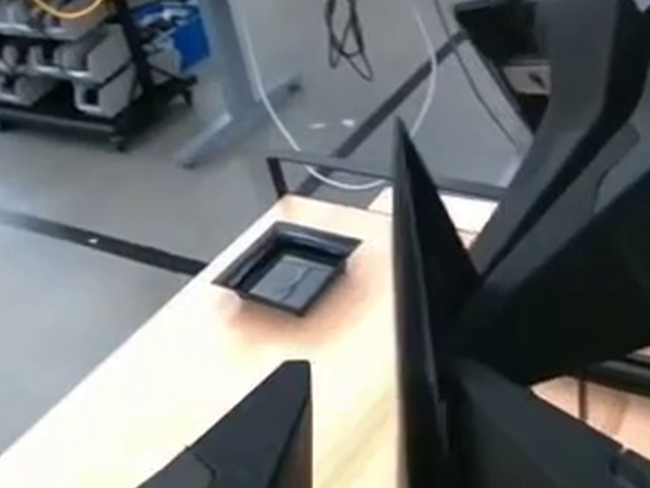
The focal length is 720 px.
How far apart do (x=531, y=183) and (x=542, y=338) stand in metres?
0.030

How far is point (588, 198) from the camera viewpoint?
0.115 metres

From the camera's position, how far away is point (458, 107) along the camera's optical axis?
250.3 cm

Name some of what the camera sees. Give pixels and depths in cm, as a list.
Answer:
- thin glossy black mini plate (429, 389): 10.8 cm

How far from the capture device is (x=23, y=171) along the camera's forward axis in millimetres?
2883

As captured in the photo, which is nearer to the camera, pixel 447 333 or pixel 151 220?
pixel 447 333

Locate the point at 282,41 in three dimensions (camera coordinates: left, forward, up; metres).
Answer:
(0.198, 3.394, 0.946)

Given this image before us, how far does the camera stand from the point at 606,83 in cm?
12.9

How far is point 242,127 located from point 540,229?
275.5 cm

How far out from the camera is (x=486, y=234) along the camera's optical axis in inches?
5.15

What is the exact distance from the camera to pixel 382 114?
2.661 metres

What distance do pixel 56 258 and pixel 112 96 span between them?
2.649 feet

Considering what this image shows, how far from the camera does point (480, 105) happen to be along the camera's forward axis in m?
2.496

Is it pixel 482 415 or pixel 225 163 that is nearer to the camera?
pixel 482 415

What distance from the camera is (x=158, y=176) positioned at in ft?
8.648

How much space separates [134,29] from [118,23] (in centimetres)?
6.2

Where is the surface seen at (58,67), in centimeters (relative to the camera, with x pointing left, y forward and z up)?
(103.3, 279.6, 68.2)

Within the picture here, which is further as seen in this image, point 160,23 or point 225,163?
point 160,23
